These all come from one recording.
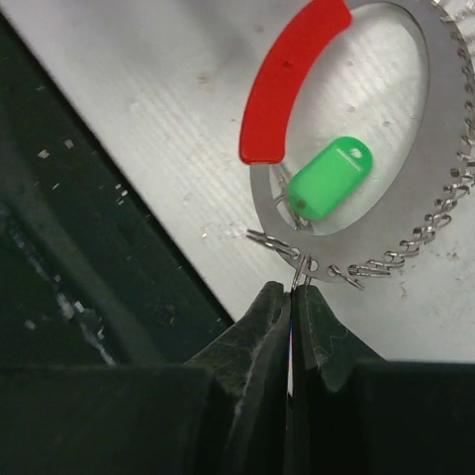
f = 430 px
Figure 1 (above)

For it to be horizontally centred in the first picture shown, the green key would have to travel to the left.
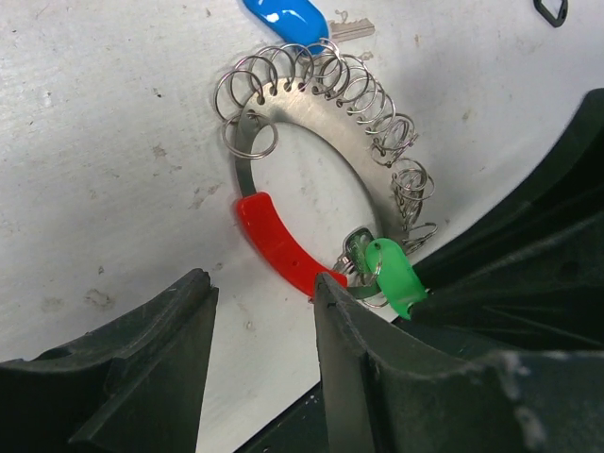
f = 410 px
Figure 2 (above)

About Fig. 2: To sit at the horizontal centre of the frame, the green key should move left.
